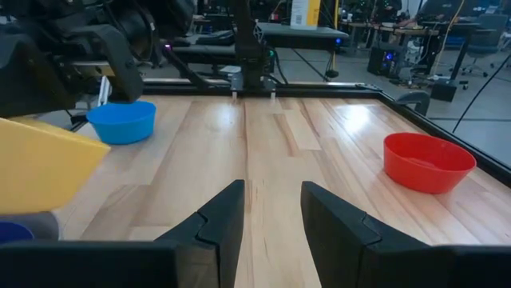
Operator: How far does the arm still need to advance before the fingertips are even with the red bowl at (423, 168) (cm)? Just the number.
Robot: 21.8
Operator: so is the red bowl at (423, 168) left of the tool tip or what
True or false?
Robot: false
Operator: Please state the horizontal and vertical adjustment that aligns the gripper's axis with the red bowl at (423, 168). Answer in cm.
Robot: 21.9 right / 9.5 down
